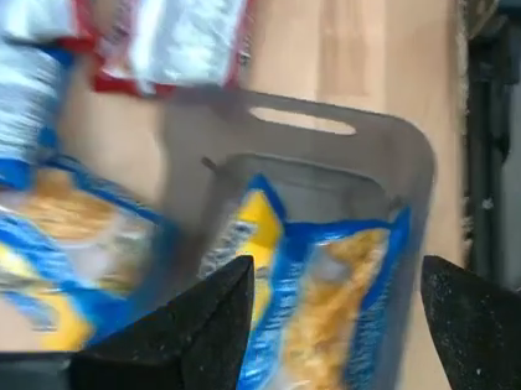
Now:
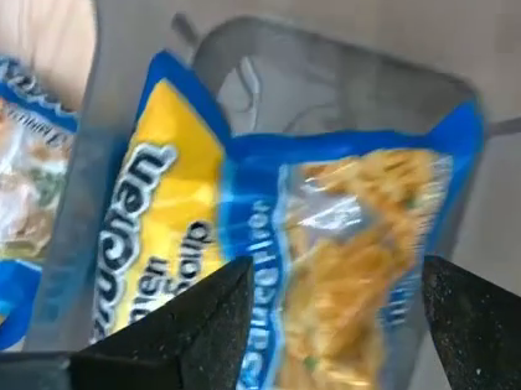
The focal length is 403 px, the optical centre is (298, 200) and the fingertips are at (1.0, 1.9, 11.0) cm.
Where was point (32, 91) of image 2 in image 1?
[125, 197]
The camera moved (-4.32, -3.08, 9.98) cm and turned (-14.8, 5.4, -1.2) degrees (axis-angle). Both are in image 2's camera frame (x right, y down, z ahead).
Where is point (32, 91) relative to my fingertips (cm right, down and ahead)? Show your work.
Match in image 1: (125, 197)
Lens distortion: small
Corrected for the turn = (125, 197) rotated by (14.8, -5.4, 1.2) degrees = (71, 83)
Parallax in x = 71 - 32 = 39 px
Pixels from centre = 71 - 298 = -227 px
Depth = (focal length · move right - pixels from centre · move ahead) / parallax = (403 · (-4.32) - (-227) · 9.98) / 39 = (-1740.96 - (-2265.46)) / 39 = 524.5 / 39 = 13.4 cm
Right of the camera ≈ -9.0 cm
Down from the camera ≈ -3.7 cm
From the fingertips = (right, down, depth) - fingertips = (-9.0, -3.7, 13.4) - (1.0, 1.9, 11.0) = (-10.0, -5.6, 2.4) cm
Between the fingers? no
